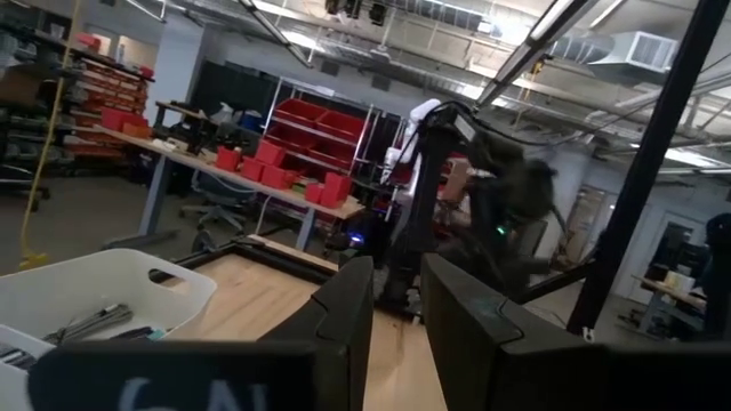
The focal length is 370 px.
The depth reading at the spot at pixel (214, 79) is 15.7ft.
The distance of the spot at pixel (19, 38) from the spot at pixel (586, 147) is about 18.9ft.
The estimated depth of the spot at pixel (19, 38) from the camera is 9.1ft.
